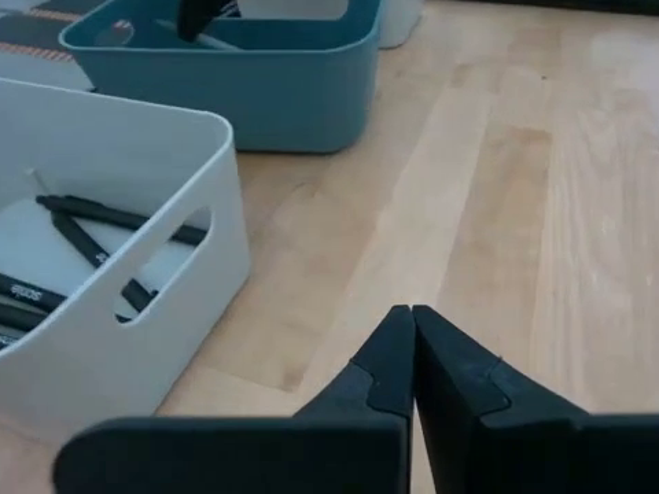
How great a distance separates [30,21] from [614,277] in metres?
3.964

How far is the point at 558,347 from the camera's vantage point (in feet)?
0.630

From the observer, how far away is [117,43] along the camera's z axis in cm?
34.3

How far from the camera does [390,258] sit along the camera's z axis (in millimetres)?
241

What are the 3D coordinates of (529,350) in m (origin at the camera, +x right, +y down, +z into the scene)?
(0.091, 0.047, 0.192)

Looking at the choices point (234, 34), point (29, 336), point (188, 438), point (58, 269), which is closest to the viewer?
point (188, 438)

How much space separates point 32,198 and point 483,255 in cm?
27.3

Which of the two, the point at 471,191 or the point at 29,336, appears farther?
the point at 471,191

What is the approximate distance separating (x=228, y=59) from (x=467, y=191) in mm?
162

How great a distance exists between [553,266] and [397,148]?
0.141 meters

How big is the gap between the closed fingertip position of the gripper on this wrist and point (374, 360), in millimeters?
36

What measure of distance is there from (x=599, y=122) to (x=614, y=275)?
0.522 ft

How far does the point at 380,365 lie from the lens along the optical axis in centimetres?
7.3

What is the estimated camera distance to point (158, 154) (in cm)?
23.3

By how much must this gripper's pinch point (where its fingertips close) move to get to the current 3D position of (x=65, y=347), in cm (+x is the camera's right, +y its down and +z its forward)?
(-9.8, 1.0, 3.0)

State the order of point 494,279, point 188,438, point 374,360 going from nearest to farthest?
point 188,438 → point 374,360 → point 494,279

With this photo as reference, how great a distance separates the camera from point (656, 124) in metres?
0.310

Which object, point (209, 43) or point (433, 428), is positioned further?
point (209, 43)

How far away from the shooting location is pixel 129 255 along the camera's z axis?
0.150 meters

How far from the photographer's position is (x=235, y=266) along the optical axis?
222 mm

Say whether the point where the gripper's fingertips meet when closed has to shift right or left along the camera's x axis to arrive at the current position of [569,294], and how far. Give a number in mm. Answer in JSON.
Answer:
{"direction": "right", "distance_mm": 100}

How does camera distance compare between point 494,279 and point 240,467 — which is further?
point 494,279

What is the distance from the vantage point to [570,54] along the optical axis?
15.86 inches

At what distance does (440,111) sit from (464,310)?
0.196 metres

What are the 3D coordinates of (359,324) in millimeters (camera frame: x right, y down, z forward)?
(15, 37, 213)

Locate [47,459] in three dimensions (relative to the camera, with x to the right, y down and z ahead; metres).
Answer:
(-0.110, 0.084, 0.184)

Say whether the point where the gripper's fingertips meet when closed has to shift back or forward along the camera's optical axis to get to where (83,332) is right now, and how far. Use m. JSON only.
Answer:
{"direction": "forward", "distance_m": 0.034}
